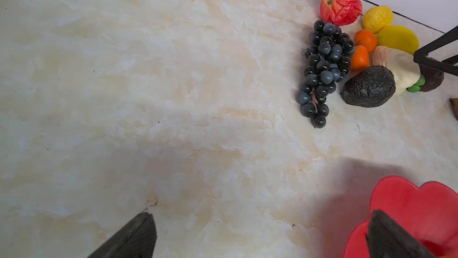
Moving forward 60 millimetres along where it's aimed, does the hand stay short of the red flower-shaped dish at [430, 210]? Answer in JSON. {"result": true}
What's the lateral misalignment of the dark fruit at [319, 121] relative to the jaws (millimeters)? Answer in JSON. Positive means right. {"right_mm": 82}
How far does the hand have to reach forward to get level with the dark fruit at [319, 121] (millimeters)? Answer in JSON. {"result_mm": 192}
